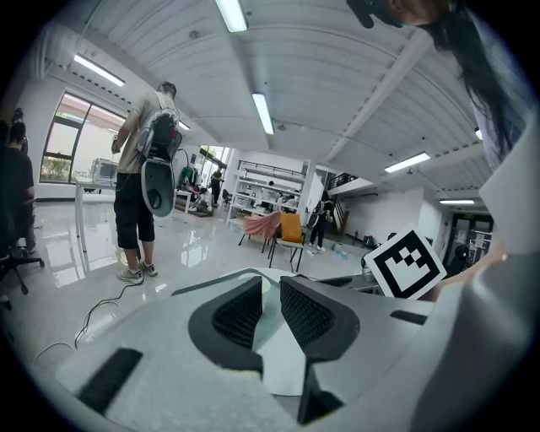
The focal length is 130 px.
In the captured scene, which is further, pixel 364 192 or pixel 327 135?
pixel 364 192

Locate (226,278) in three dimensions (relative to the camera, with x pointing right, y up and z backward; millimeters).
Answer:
(-155, -225, -415)

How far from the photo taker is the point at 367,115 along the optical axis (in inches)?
53.99

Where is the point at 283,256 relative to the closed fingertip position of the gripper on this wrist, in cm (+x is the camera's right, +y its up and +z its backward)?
(26.4, -77.3, -233.0)

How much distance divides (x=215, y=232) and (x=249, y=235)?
0.815m

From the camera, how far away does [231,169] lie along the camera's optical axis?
16.444 feet

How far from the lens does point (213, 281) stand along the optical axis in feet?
1.227

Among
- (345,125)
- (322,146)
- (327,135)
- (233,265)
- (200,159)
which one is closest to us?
(233,265)

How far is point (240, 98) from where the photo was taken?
1953 millimetres

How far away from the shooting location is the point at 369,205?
4890 mm

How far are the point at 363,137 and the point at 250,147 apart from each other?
10.881 ft

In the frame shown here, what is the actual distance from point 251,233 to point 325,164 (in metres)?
3.184

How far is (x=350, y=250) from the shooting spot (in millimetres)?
3776

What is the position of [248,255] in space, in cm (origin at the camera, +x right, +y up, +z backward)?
(-37.8, -69.9, -214.8)

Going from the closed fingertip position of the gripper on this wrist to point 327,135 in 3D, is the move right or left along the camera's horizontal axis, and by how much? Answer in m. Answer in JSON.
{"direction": "right", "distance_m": 1.337}

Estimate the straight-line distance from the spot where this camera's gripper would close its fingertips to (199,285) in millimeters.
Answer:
353

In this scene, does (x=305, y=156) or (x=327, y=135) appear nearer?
(x=327, y=135)

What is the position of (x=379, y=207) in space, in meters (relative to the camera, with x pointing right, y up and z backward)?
(4.569, 0.339, -4.380)

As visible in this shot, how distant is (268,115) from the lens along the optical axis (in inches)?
76.40

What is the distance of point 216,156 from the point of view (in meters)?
4.914

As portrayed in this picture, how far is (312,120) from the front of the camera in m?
2.229

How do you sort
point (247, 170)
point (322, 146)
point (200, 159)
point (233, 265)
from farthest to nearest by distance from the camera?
1. point (200, 159)
2. point (247, 170)
3. point (322, 146)
4. point (233, 265)

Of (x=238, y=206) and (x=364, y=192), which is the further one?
(x=364, y=192)

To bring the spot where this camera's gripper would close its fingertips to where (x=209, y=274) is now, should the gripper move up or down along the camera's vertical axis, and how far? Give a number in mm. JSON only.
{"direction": "down", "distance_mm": 664}

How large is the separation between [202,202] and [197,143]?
7.681ft

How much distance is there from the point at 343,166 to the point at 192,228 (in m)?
4.664

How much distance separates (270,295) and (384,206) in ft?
19.612
